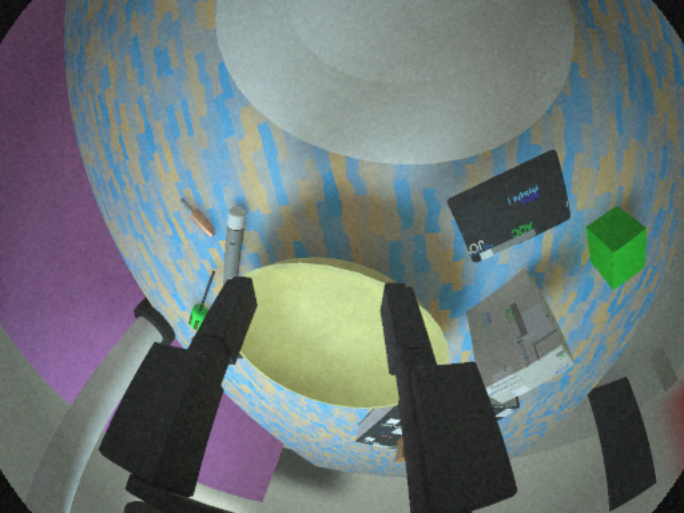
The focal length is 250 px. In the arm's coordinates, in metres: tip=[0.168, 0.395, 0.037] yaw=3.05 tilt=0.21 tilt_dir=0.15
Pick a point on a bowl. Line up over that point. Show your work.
Bowl: at (326, 331)
Spot straight below the gripper: (330, 267)
Error right in the image ≈ -0.014 m
Error up in the image ≈ -0.111 m
Image right, in the arm's axes = (cos(yaw), sin(yaw)) = (cos(3.05), sin(3.05)) = (-0.996, 0.091)
Image up, in the arm's axes = (-sin(yaw), cos(yaw)) = (-0.091, -0.996)
Move = error right × image right + error up × image up = -0.014 × (-0.996, 0.091) + (-0.111) × (-0.091, -0.996) = (0.024, 0.109) m
Goal = tip + move = (0.168, 0.395) + (0.024, 0.109) = (0.192, 0.504) m
Distance to move = √(0.024² + 0.109²) = 0.112 m
Lined up before the move (within 0.02 m)? 0.112 ≥ 0.02, so no
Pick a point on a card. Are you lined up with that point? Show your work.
Card: at (512, 206)
Spot straight below the gripper: (330, 267)
Error right in the image ≈ 0.108 m
Error up in the image ≈ 0.035 m
Image right, in the arm's axes = (cos(yaw), sin(yaw)) = (cos(3.05), sin(3.05)) = (-0.996, 0.091)
Image up, in the arm's axes = (-sin(yaw), cos(yaw)) = (-0.091, -0.996)
Move = error right × image right + error up × image up = 0.108 × (-0.996, 0.091) + 0.035 × (-0.091, -0.996) = (-0.111, -0.025) m
Goal = tip + move = (0.168, 0.395) + (-0.111, -0.025) = (0.057, 0.370) m
Distance to move = √((-0.111)² + (-0.025)²) = 0.114 m
Lined up (within 0.02 m)? 0.114 ≥ 0.02, so no
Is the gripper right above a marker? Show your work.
Marker: at (234, 242)
Spot straight below the gripper: (330, 267)
Error right in the image ≈ -0.088 m
Error up in the image ≈ -0.018 m, after correcting for the viewing angle (in raw pixels, the point is above the landing spot)
Image right, in the arm's axes = (cos(yaw), sin(yaw)) = (cos(3.05), sin(3.05)) = (-0.996, 0.091)
Image up, in the arm's axes = (-sin(yaw), cos(yaw)) = (-0.091, -0.996)
Move = error right × image right + error up × image up = -0.088 × (-0.996, 0.091) + (-0.018) × (-0.091, -0.996) = (0.089, 0.010) m
Goal = tip + move = (0.168, 0.395) + (0.089, 0.010) = (0.257, 0.405) m
Distance to move = √(0.089² + 0.010²) = 0.090 m
Lined up (within 0.02 m)? 0.090 ≥ 0.02, so no
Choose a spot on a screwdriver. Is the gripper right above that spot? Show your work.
Screwdriver: at (198, 309)
Spot straight below the gripper: (330, 267)
Error right in the image ≈ -0.171 m
Error up in the image ≈ -0.122 m
Image right, in the arm's axes = (cos(yaw), sin(yaw)) = (cos(3.05), sin(3.05)) = (-0.996, 0.091)
Image up, in the arm's axes = (-sin(yaw), cos(yaw)) = (-0.091, -0.996)
Move = error right × image right + error up × image up = -0.171 × (-0.996, 0.091) + (-0.122) × (-0.091, -0.996) = (0.181, 0.106) m
Goal = tip + move = (0.168, 0.395) + (0.181, 0.106) = (0.349, 0.501) m
Distance to move = √(0.181² + 0.106²) = 0.210 m
Lined up (within 0.02 m)? 0.210 ≥ 0.02, so no
